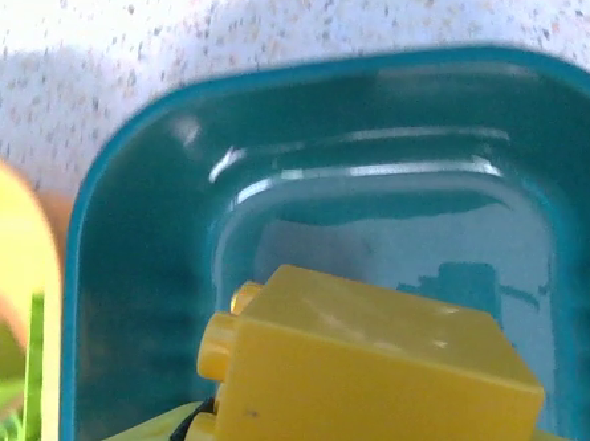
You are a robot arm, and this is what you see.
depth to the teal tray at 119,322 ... 6.7 in
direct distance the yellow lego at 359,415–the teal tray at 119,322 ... 5.0 in
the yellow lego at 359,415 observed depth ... 2.4 in
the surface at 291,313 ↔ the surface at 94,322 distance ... 4.4 in
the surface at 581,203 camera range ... 6.3 in
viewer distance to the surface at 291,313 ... 2.7 in
